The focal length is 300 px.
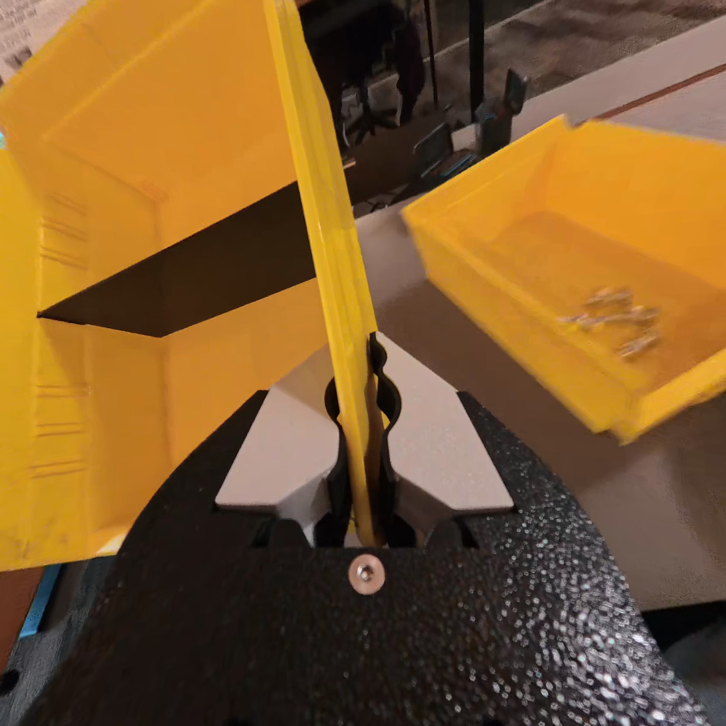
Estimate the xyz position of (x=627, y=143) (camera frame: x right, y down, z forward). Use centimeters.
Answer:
(26.1, -21.6, 30.0)

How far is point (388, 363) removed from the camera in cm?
10.8

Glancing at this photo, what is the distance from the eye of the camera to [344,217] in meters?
0.15

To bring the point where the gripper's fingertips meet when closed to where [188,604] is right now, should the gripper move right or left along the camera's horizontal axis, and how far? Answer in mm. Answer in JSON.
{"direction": "left", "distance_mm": 27}

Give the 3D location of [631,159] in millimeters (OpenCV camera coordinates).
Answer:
(266, -201, 301)

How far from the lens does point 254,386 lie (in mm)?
201

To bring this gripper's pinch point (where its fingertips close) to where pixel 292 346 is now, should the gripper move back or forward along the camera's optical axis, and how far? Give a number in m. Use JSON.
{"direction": "forward", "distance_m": 0.044}

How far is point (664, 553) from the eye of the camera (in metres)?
0.21

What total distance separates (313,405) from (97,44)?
0.25 metres

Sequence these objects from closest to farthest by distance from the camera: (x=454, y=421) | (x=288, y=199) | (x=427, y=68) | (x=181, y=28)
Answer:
(x=454, y=421)
(x=288, y=199)
(x=181, y=28)
(x=427, y=68)

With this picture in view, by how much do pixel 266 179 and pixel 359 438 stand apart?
21.0 cm

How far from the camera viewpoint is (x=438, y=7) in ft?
9.25

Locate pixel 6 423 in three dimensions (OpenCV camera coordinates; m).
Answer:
(-0.186, 0.032, 0.159)

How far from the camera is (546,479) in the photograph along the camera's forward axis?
69 mm

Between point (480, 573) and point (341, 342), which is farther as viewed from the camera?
point (341, 342)

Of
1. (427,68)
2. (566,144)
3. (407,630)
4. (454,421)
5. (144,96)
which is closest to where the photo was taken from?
(407,630)

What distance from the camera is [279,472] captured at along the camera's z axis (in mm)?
70

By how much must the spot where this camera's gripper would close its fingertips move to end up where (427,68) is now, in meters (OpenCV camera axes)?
(0.616, -2.800, 2.757)

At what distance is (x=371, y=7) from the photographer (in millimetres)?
1205

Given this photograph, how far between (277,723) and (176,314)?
21.9 centimetres

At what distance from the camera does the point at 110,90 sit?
18.7 centimetres

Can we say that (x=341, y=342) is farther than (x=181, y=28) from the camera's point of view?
No

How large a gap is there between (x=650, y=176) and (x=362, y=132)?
254.1 cm

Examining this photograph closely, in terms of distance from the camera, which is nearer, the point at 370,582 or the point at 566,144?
the point at 370,582

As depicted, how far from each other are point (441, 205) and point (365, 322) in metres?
0.29

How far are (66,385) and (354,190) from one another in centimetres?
59.4

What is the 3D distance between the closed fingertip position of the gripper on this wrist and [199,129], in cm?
19.4
